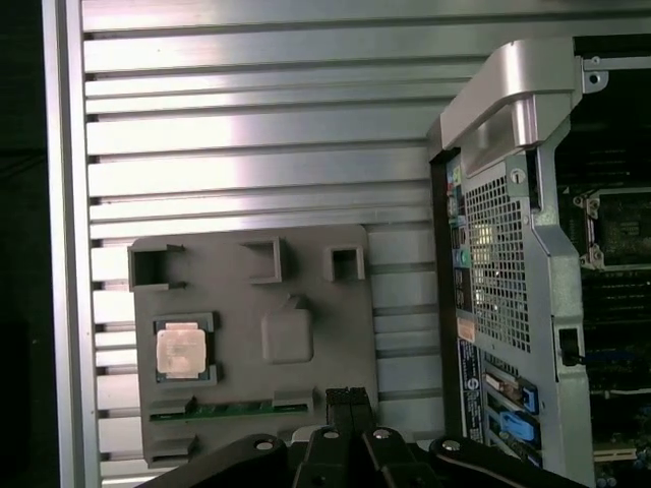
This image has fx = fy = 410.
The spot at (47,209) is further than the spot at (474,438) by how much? approximately 859 mm
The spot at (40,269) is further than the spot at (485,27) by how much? approximately 817 mm
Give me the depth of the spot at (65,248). approximately 377 mm
